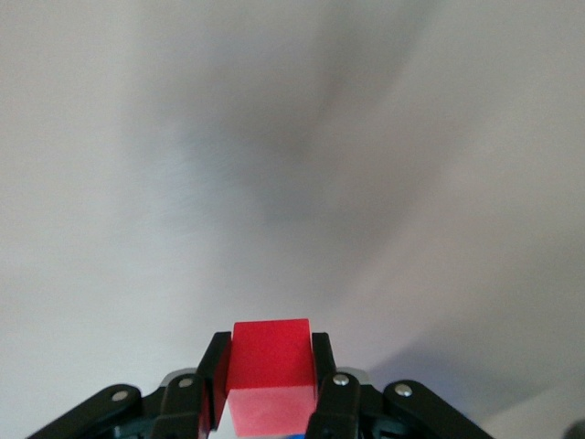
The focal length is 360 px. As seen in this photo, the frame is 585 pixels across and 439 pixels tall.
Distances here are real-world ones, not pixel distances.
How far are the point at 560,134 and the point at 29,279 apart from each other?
0.490 meters

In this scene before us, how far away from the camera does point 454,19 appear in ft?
0.716

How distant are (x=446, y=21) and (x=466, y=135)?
85 mm

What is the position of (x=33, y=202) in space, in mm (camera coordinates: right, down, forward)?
(-217, -15, 291)

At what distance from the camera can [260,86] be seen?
24.0 centimetres

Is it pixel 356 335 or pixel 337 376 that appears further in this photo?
pixel 356 335

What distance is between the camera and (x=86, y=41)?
0.219 metres

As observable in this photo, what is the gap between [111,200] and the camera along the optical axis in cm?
29.3

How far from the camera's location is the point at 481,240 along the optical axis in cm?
33.5

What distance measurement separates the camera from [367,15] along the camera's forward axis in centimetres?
21.5

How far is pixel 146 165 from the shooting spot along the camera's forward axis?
274 millimetres

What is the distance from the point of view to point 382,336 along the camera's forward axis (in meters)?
0.427

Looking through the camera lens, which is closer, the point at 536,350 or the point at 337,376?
the point at 337,376

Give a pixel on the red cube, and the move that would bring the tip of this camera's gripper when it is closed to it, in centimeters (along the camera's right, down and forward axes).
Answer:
(271, 366), offset (0.2, -0.2, -2.3)

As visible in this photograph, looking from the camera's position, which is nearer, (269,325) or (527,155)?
(269,325)

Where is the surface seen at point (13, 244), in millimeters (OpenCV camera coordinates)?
(-256, 22, 319)

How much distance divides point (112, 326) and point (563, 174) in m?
0.470

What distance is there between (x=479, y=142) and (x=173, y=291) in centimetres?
31.4
